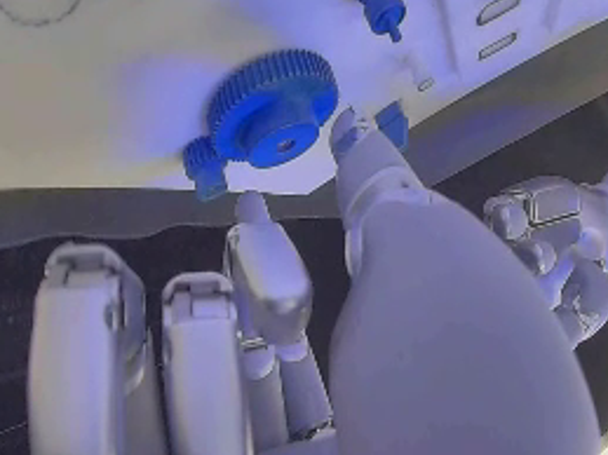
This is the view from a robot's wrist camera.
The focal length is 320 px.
> How far back from the lens is the blue gear at x=271, y=109?
A: 12.1 cm B: 3.6 cm C: 2.0 cm D: 6.6 cm
A: 12.1 cm
> Is the blue gear at x=271, y=109 more than 11 cm in width?
A: No B: Yes
A: No
